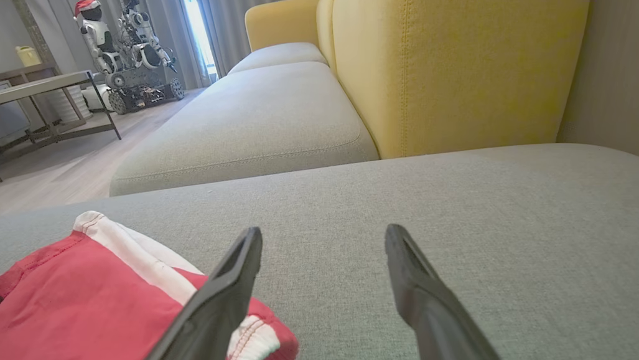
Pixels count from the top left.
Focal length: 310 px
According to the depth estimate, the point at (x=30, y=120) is 2.38 metres from the camera.
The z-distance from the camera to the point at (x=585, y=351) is 0.15 metres.
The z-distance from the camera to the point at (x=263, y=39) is 2.72 metres.
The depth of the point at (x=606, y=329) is 0.16 metres.
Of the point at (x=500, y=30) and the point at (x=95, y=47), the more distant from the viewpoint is the point at (x=95, y=47).
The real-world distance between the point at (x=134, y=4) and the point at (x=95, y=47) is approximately 0.58 metres.
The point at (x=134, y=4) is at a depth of 3.03 metres.
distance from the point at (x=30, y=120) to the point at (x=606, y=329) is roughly 3.35 metres
